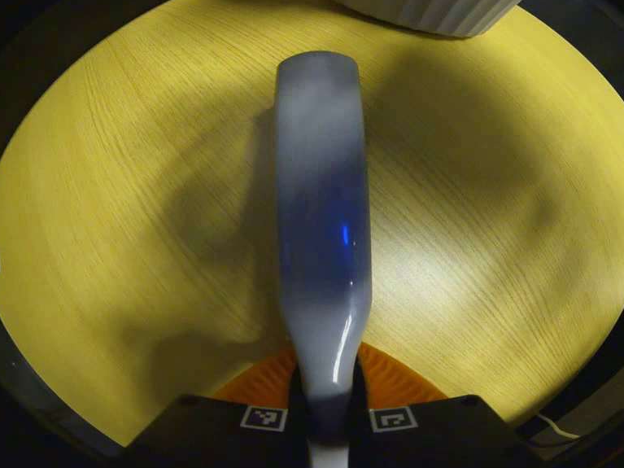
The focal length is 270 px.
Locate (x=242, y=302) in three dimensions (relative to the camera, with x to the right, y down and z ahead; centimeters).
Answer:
(-4.6, 5.1, 16.1)

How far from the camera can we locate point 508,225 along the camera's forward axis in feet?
0.492

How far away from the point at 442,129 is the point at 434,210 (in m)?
0.065

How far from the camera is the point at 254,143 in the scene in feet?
0.496

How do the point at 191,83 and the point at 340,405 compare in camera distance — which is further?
the point at 191,83

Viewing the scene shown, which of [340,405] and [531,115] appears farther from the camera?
[531,115]

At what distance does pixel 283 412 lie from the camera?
69 mm

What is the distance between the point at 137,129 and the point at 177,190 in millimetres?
74

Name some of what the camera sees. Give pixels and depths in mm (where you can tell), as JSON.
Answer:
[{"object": "yellow wooden desktop", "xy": [136, 195], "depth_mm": 157}, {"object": "small broom", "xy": [321, 195]}]

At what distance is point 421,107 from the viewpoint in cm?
14.7

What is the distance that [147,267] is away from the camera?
161 mm

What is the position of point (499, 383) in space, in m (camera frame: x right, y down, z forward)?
(0.176, 0.168, 0.160)

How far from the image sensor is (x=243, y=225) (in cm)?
15.6

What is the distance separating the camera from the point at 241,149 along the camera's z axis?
0.152 metres

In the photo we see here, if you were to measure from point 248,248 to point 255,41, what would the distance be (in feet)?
0.591

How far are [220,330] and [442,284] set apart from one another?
15.5 cm

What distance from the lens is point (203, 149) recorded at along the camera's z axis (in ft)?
0.500
